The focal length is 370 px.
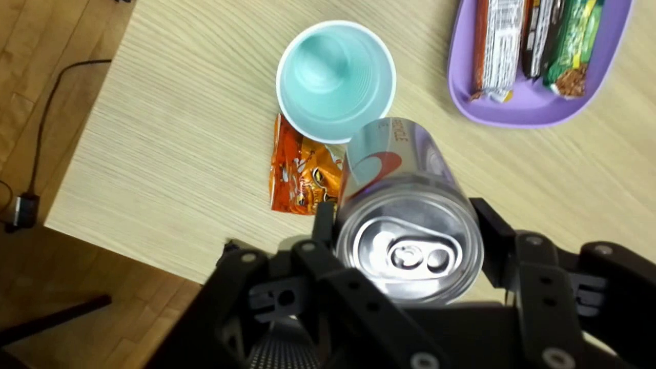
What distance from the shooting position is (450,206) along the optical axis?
0.133 meters

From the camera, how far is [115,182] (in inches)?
16.43

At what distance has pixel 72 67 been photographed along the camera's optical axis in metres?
1.023

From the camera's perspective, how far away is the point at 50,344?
55.57 inches

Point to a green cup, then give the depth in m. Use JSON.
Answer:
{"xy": [333, 81], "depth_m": 0.399}

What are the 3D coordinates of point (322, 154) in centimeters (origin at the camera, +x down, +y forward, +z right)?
(-2.7, 38.0, -0.9)

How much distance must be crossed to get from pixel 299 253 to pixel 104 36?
1141mm

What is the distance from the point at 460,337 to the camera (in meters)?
0.084

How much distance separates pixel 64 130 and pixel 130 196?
2.880ft

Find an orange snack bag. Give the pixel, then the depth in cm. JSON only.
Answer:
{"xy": [302, 174], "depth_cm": 37.9}

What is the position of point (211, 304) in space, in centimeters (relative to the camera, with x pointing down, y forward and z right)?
(3.1, 9.4, -3.0)

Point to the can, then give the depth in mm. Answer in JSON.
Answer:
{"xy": [410, 251], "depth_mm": 139}

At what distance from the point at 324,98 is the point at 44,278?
1.385 meters

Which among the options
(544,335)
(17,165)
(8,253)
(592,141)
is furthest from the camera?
(8,253)

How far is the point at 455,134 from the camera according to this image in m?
0.448

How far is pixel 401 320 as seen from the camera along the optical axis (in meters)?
0.078

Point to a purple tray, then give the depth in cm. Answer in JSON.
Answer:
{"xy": [532, 116], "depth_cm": 43.6}

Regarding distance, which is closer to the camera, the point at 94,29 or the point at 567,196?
the point at 567,196

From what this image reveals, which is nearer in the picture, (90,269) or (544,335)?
(544,335)

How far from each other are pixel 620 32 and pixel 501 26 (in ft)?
0.446

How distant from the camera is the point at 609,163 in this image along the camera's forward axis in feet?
1.629
